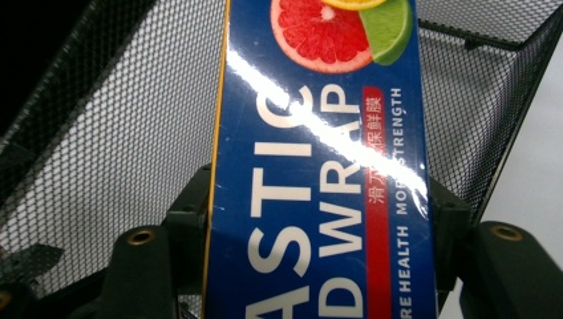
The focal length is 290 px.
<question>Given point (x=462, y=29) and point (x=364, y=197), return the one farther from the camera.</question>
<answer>It's point (x=462, y=29).</answer>
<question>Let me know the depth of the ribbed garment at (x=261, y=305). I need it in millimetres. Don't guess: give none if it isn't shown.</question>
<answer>none</answer>
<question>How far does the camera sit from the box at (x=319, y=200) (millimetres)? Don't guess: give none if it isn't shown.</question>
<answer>Around 73 millimeters.</answer>
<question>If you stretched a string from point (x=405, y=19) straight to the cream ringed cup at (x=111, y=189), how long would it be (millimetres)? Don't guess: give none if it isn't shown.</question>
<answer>none</answer>
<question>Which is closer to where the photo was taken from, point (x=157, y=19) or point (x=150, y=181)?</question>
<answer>The closer one is point (x=150, y=181).</answer>
